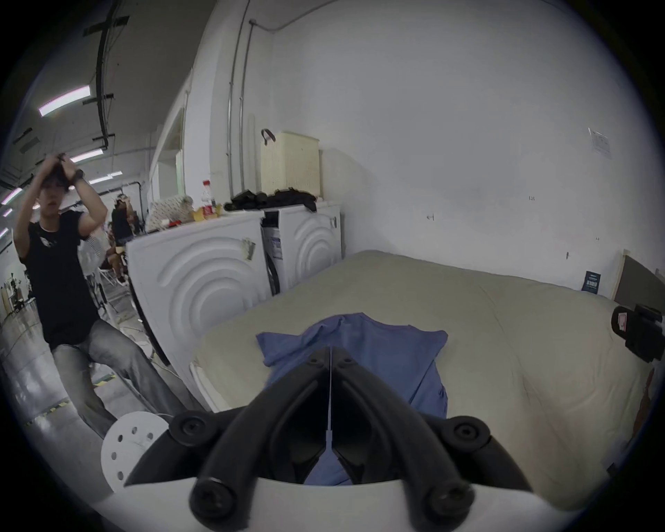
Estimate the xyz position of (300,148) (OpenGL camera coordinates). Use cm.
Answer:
(-21.4, 79.1, -114.4)

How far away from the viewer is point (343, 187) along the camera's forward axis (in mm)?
1375

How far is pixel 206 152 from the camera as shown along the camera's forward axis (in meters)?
1.194

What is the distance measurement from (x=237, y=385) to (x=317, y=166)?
1391 mm

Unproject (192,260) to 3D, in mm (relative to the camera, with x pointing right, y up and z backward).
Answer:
(-477, 21, -558)

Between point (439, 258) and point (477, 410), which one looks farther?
point (439, 258)

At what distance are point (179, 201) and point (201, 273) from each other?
0.448 meters

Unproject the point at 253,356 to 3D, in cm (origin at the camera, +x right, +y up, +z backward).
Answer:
(-20.8, -23.5, -45.5)

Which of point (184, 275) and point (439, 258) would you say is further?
point (439, 258)

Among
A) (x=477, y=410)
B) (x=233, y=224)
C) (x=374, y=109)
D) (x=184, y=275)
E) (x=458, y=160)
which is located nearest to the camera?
(x=477, y=410)

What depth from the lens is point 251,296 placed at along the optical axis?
31.55 inches

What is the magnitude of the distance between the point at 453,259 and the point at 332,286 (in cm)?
80.5

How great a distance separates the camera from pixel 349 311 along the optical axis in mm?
649

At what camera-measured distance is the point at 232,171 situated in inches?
54.57

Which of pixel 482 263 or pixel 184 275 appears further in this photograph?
pixel 482 263

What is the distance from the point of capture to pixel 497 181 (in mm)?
787

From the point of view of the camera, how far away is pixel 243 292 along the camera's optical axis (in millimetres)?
759

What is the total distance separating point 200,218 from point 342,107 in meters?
1.249

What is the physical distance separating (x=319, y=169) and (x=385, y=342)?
1.380 meters

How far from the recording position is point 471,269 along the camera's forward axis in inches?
40.21

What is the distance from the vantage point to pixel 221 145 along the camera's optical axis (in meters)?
1.238

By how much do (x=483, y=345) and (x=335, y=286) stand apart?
0.590 metres

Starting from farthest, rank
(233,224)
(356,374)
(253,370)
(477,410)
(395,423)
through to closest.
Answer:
(233,224) > (253,370) > (477,410) > (356,374) > (395,423)
